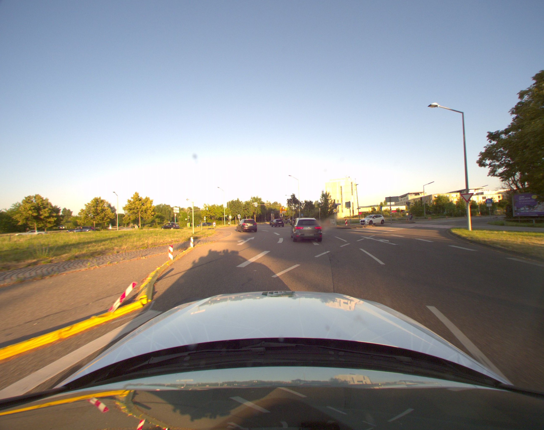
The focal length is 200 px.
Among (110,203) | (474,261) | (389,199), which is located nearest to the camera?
(474,261)

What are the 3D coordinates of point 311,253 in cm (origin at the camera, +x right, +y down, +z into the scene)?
(139, 155, 796)

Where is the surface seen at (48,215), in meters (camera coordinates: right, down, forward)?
(-52.76, 0.48, 47.27)

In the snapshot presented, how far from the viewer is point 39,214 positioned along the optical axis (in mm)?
46797

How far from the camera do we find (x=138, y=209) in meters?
55.1

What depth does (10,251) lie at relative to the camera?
8.27 m

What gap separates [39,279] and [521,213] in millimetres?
39049

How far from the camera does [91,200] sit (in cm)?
5214

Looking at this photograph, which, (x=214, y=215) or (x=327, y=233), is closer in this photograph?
(x=327, y=233)

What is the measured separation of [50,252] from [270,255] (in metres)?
8.79

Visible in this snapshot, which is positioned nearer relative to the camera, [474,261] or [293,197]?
[474,261]

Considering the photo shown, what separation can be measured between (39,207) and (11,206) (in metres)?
36.6

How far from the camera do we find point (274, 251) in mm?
8740

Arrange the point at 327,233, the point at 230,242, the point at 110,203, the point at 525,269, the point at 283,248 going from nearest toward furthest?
the point at 525,269, the point at 283,248, the point at 230,242, the point at 327,233, the point at 110,203

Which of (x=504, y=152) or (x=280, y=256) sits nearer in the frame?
(x=280, y=256)

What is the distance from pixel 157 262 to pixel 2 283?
10.6ft

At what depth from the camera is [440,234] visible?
14458 mm

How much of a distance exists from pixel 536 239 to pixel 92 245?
22.1 metres

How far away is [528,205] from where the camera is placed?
23.0m

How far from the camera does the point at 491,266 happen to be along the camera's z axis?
18.6ft

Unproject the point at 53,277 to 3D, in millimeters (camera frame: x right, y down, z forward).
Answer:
(-5942, 1668, 5439)

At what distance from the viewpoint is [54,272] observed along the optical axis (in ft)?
18.7

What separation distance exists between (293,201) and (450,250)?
224 feet
